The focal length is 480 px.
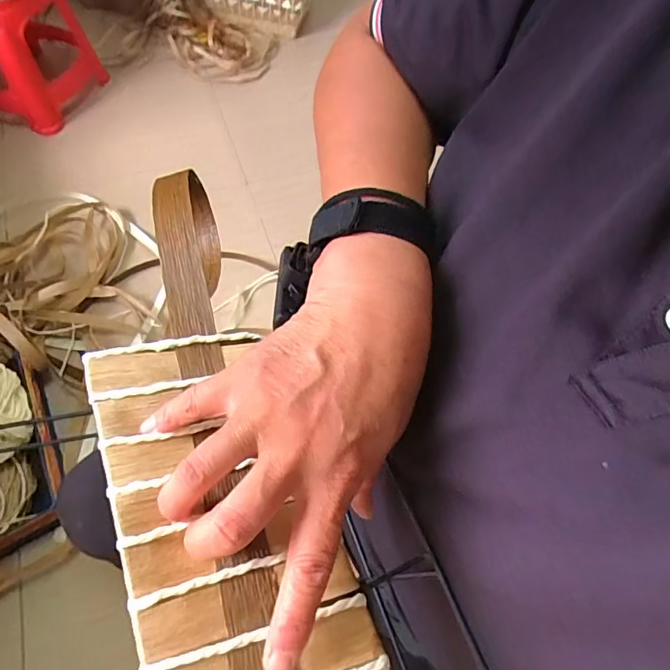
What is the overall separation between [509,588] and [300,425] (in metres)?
0.12

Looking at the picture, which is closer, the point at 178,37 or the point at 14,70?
the point at 14,70

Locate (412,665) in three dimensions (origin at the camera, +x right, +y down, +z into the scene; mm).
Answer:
(60, 259, 386)

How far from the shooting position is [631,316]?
0.19 m

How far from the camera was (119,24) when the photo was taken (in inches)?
55.92

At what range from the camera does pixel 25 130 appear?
119.8cm

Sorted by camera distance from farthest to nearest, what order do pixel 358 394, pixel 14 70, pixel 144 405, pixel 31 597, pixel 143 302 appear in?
pixel 14 70 → pixel 143 302 → pixel 31 597 → pixel 144 405 → pixel 358 394

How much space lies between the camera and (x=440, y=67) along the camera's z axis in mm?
286

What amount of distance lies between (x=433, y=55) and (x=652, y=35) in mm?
131

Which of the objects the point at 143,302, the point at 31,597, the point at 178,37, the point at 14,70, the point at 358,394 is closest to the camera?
the point at 358,394

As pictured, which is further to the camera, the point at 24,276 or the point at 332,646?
the point at 24,276

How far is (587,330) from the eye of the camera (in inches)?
7.88

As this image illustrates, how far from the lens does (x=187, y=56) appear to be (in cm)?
134.8

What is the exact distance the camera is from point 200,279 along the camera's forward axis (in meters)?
0.30

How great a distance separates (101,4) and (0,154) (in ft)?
1.92

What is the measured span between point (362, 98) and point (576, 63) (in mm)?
135

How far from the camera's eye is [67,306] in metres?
0.97

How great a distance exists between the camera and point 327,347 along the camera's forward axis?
220 mm

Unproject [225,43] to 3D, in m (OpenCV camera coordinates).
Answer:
(-0.318, -0.841, 1.359)

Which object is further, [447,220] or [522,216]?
[447,220]

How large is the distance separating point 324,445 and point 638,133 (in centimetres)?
17.5

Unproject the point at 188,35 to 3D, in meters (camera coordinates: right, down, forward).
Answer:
(-0.423, -0.862, 1.351)

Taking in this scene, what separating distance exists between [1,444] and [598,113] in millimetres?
842
